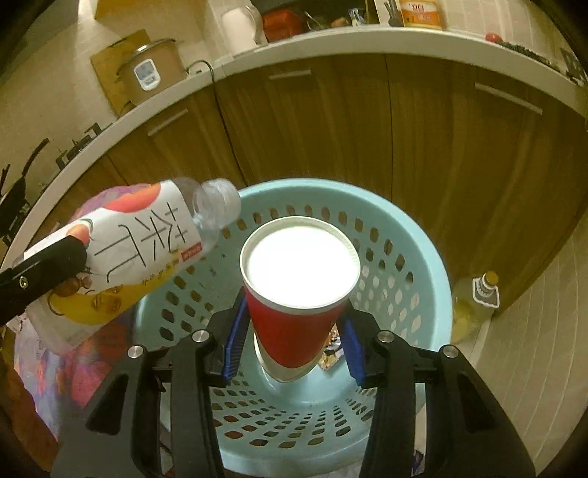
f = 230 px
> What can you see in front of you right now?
My black gripper is over a light blue perforated basket in a kitchen with wooden cabinets, with a red and white cup-like object between the fingers and a printed plastic container at the left.
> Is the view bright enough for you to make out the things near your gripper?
Yes, the scene is lit well enough to see the things near my gripper clearly.
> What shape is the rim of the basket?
The basket's rim is round.
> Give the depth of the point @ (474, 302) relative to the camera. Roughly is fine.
0.43 m
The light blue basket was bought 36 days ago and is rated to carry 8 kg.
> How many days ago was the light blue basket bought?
It was bought 36 days ago.
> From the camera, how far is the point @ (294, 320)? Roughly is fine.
0.08 m
